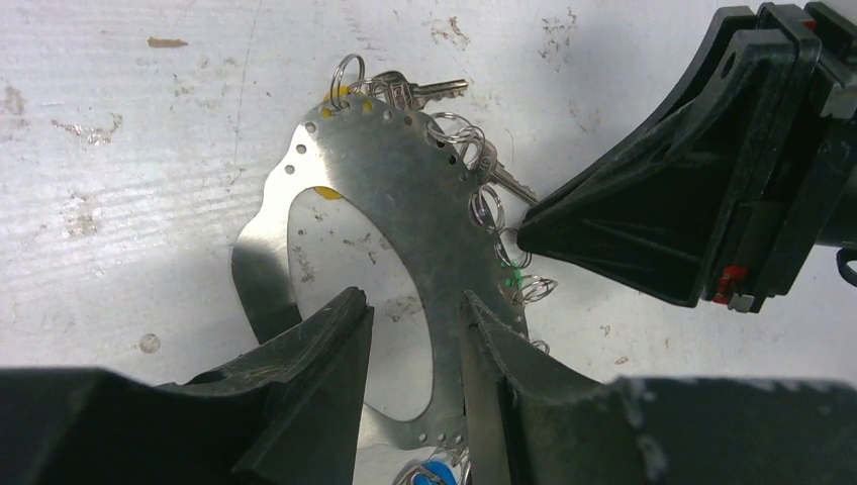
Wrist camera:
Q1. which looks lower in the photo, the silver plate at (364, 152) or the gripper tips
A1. the gripper tips

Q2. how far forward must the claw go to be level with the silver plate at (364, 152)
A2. 7.2cm

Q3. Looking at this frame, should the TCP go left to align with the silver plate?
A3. yes

